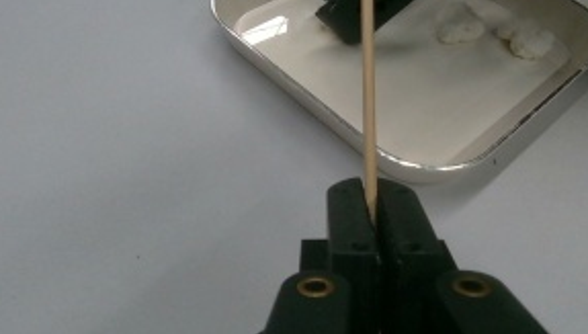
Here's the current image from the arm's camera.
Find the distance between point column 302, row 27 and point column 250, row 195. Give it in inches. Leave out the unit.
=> 4.1
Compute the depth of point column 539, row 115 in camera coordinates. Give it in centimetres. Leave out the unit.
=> 19.7
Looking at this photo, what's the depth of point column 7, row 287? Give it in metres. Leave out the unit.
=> 0.148
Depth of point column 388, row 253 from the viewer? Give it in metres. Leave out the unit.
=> 0.079
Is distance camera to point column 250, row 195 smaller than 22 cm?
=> yes
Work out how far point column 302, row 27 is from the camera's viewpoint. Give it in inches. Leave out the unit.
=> 9.1
